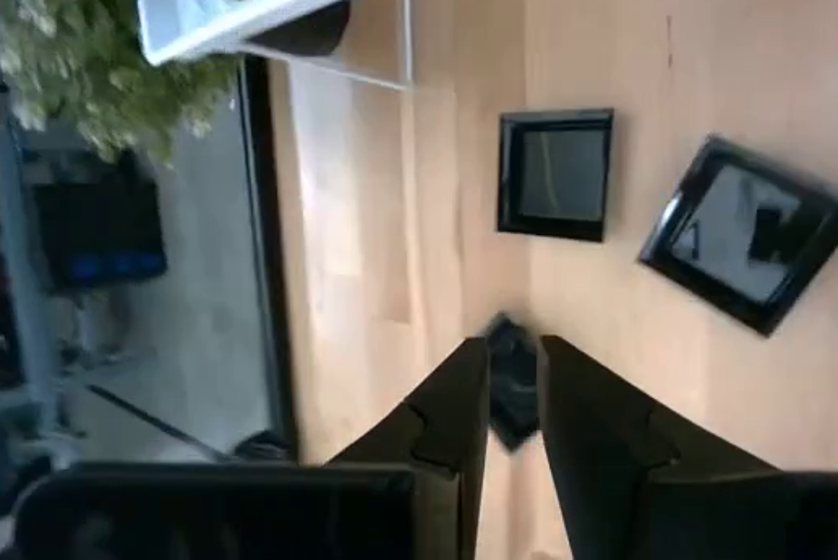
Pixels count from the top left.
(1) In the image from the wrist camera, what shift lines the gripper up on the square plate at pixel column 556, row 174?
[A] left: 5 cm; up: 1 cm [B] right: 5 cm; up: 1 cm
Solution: [B]
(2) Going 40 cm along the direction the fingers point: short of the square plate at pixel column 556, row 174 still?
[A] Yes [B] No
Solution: [B]
